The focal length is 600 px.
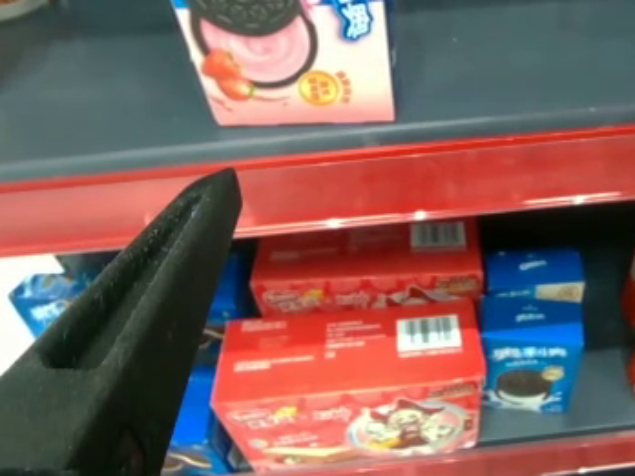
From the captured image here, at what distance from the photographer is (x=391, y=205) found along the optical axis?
328 mm

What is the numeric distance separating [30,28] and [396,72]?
267 millimetres

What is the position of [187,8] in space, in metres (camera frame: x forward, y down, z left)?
(0.302, -0.113, 0.062)

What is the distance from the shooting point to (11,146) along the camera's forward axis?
0.36m

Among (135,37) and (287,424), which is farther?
(287,424)

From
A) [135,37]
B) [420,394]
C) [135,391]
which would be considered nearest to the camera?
[135,391]

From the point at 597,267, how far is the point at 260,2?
57.6cm

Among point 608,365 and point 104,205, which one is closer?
point 104,205

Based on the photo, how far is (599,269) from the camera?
0.70 m

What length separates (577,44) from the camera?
13.28 inches

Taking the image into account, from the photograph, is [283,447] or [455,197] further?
[283,447]

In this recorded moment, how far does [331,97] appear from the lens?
31.9cm

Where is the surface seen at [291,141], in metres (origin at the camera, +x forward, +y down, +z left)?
(0.328, -0.053, 0.013)

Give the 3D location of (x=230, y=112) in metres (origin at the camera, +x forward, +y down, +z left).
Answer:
(0.339, -0.070, 0.046)

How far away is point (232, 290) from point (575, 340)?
366mm

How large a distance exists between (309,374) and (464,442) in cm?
17.7

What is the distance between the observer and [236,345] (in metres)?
0.63

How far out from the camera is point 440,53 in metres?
0.35

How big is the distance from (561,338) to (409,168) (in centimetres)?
34.2

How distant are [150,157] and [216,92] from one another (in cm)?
5.2

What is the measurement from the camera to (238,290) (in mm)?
677

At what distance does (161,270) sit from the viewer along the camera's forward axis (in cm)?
10.1

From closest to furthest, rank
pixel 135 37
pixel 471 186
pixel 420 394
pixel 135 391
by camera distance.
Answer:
pixel 135 391
pixel 471 186
pixel 135 37
pixel 420 394
